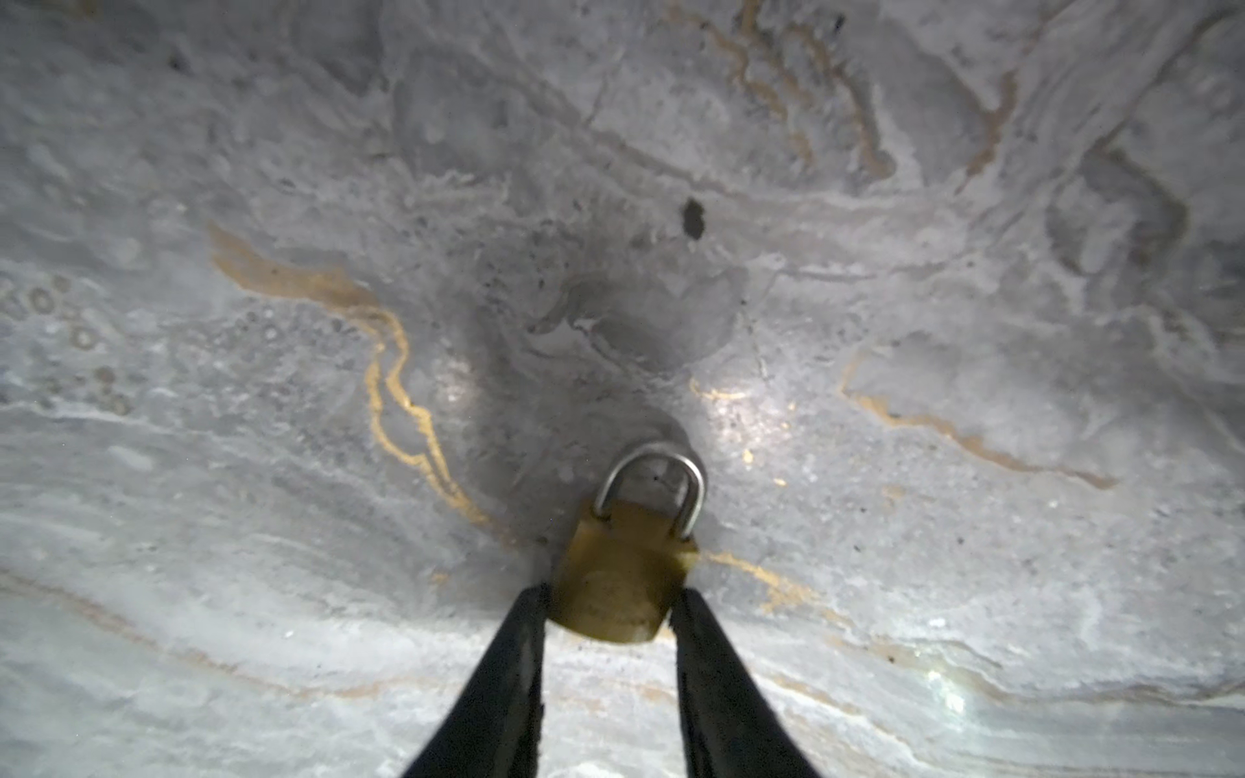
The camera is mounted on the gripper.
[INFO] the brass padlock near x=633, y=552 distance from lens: 0.082 m
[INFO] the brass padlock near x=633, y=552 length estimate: 0.040 m
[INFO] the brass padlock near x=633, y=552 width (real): 0.024 m
